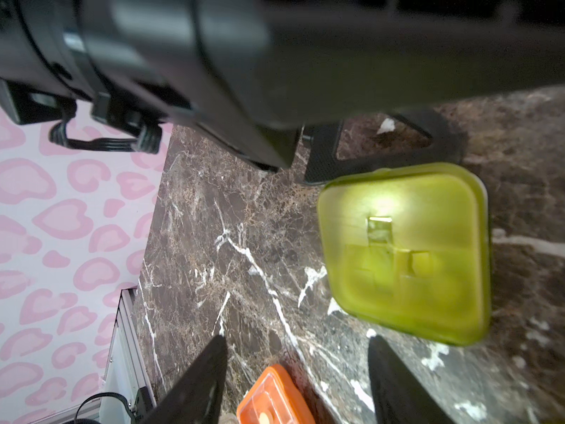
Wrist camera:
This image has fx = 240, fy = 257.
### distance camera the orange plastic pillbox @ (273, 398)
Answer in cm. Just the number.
17.1

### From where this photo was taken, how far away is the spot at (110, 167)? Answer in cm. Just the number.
44.4

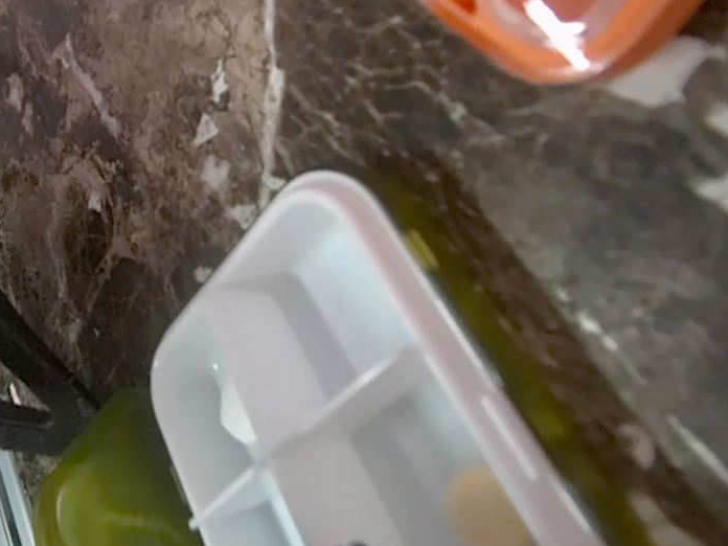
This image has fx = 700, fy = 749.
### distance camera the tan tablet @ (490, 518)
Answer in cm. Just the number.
11.9

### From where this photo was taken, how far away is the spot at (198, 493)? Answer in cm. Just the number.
13.3

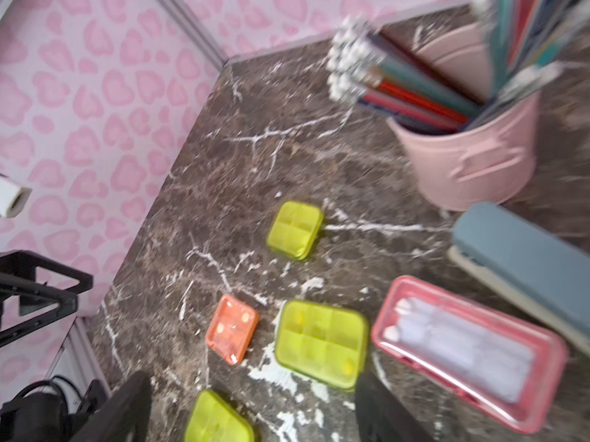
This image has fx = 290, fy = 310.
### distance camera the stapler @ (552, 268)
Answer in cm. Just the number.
20.9

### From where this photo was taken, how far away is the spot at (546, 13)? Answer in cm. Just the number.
18.6

